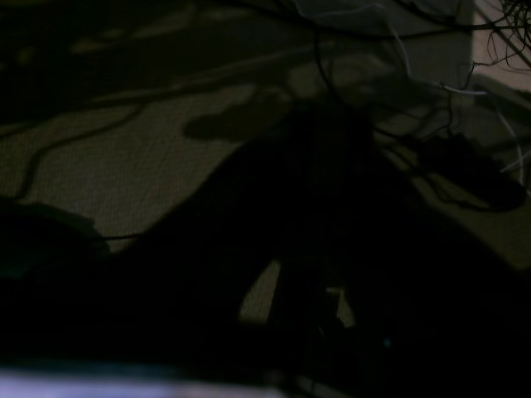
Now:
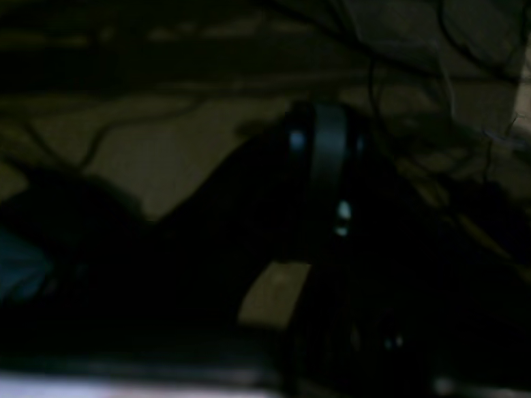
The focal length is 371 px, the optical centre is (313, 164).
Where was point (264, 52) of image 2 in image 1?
[200, 44]
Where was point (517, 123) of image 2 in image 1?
[475, 71]
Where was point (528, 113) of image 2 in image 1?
[486, 59]
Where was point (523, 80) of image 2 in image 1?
[476, 27]
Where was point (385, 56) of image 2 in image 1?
[330, 27]
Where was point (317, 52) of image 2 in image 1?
[257, 34]
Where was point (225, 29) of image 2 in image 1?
[154, 27]
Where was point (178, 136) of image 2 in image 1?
[122, 147]
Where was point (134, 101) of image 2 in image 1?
[68, 119]
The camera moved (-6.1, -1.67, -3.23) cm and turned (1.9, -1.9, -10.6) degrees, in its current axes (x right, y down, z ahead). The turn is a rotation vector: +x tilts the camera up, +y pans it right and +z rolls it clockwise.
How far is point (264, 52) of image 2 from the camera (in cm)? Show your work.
In image 1: (200, 44)
Lens distortion: small
Without the rotation = (200, 44) rotated by (-1.9, 1.9, 10.6) degrees = (237, 41)
Shift in x = 237 - 264 = -27 px
Pixels from centre = 237 - 313 = -76 px
Depth = (focal length * move right - pixels from centre * move ahead) / shift = (371 * (-6.1) - (-76) * (-3.23)) / (-27) = (-2263.1 - 245.48) / (-27) = -2508.58 / (-27) = 92.9 cm
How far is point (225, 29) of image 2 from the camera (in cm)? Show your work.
In image 1: (154, 27)
Lens distortion: small
Without the rotation = (154, 27) rotated by (-1.9, 1.9, 10.6) degrees = (196, 17)
Shift in x = 196 - 225 = -29 px
Pixels from centre = 196 - 313 = -117 px
Depth = (focal length * move right - pixels from centre * move ahead) / shift = (371 * (-6.1) - (-117) * (-3.23)) / (-29) = (-2263.1 - 377.91) / (-29) = -2641.01 / (-29) = 91.1 cm
